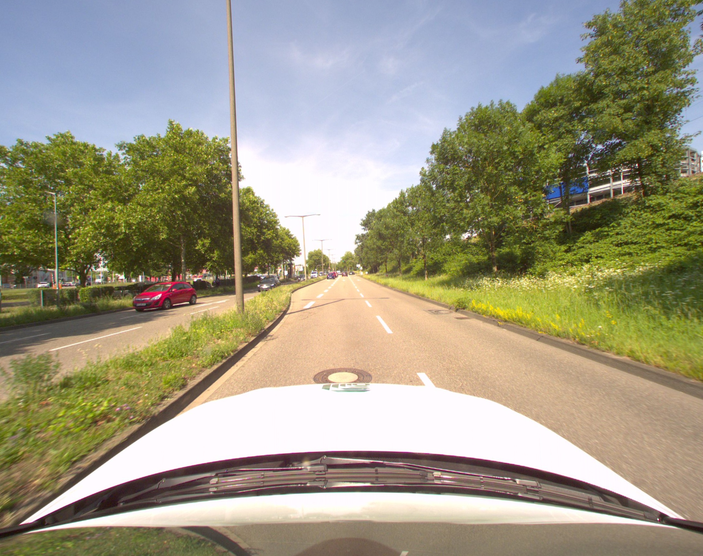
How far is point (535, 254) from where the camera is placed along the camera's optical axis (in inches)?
752

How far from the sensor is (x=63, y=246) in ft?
83.5

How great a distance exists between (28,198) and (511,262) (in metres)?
37.0

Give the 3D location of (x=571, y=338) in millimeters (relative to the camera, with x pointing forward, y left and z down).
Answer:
(5858, -4230, 1145)

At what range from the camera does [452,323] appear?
346 inches

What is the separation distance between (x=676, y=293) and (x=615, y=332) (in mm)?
3333

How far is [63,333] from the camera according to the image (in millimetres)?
9223

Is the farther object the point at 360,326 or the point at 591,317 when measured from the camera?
the point at 360,326

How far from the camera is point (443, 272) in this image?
31.4m

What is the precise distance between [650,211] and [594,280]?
9001 millimetres

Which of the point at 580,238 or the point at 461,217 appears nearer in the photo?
the point at 461,217

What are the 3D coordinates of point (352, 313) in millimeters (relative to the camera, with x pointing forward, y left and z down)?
(11189, 1, 1318)

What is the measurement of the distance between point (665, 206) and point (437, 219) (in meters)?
10.3

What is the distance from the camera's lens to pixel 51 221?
27.2 m

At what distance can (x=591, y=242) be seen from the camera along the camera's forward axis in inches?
666

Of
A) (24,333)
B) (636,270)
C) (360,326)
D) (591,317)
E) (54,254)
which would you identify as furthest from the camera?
(54,254)

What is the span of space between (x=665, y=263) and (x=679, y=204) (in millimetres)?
5618

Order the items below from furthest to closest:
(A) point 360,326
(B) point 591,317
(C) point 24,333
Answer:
(C) point 24,333 → (A) point 360,326 → (B) point 591,317

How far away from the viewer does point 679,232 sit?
1167 cm

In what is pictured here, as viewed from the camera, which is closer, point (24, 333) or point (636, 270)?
point (24, 333)

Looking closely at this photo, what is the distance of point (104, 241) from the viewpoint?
21855mm

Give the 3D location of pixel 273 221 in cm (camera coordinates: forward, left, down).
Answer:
(3970, 1077, -765)

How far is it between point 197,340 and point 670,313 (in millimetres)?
8780
